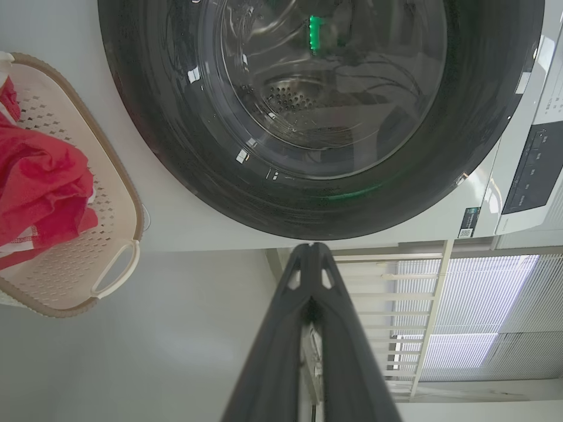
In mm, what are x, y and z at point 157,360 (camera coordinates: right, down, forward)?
(-289, 353, 705)

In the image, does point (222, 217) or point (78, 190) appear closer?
point (78, 190)

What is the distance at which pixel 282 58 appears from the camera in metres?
0.371

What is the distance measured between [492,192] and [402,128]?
0.589ft

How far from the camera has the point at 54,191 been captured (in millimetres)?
316

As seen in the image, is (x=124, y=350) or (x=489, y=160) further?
(x=124, y=350)

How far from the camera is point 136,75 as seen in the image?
0.338 meters

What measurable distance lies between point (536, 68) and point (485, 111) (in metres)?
0.083

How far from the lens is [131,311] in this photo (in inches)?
24.99

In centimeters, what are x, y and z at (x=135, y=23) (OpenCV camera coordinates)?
(-15.5, -19.9, 30.7)

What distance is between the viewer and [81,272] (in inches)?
16.46

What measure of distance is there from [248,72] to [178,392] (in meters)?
0.805

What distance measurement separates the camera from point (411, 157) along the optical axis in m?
0.356

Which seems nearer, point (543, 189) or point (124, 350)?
point (543, 189)

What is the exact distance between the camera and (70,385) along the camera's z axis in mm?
489

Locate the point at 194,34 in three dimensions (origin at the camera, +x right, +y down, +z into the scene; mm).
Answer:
(-102, -209, 340)

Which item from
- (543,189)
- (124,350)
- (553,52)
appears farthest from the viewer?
(124,350)

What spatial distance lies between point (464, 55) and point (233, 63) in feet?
0.913

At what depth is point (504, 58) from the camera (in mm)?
262

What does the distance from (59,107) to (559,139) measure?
2.162 ft

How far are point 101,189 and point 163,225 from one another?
0.360ft

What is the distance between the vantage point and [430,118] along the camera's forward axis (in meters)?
0.329

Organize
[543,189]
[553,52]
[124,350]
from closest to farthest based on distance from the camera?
[553,52], [543,189], [124,350]
